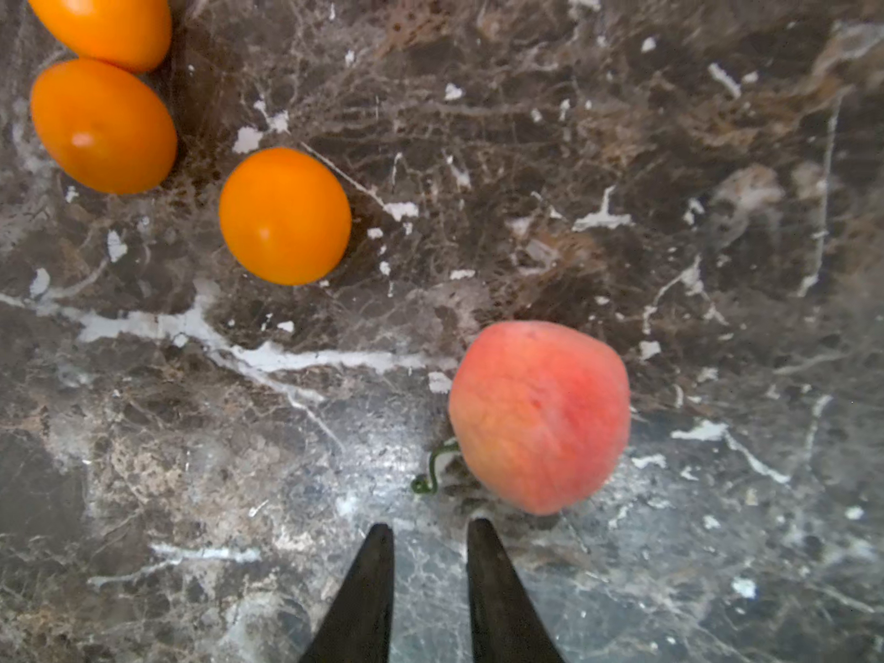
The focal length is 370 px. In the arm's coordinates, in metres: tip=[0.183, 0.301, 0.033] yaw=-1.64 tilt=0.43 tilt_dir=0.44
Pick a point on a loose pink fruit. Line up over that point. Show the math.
Loose pink fruit: at (540, 415)
Going straight down, the gripper lands at: (450, 492)
Offset right in the image ≈ 0.023 m
Offset up in the image ≈ 0.038 m
Image right, in the arm's axes = (cos(yaw), sin(yaw)) = (cos(-1.64), sin(-1.64)) = (-0.069, -0.998)
Image up, in the arm's axes = (-sin(yaw), cos(yaw)) = (0.998, -0.069)
Move = offset right × image right + offset up × image up = 0.023 × (-0.069, -0.998) + 0.038 × (0.998, -0.069) = (0.036, -0.026) m
Goal = tip + move = (0.183, 0.301) + (0.036, -0.026) = (0.219, 0.275) m
Distance to move = √(0.036² + (-0.026)²) = 0.044 m
Lined up before the move (within 0.02 m)? 0.044 ≥ 0.02, so no
